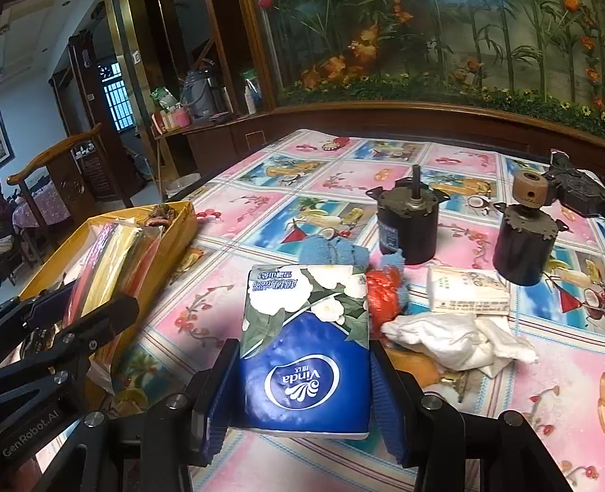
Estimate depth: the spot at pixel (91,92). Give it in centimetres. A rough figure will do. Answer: Roughly 256cm.
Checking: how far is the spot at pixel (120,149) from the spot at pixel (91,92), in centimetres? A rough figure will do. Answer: I get 94cm.
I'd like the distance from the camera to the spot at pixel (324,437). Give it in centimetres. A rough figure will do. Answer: 9cm or so.
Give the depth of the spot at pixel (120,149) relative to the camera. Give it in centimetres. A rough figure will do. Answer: It's 311cm away.
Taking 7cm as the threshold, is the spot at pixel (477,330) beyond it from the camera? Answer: Yes.
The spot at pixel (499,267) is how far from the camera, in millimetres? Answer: That's 226mm.
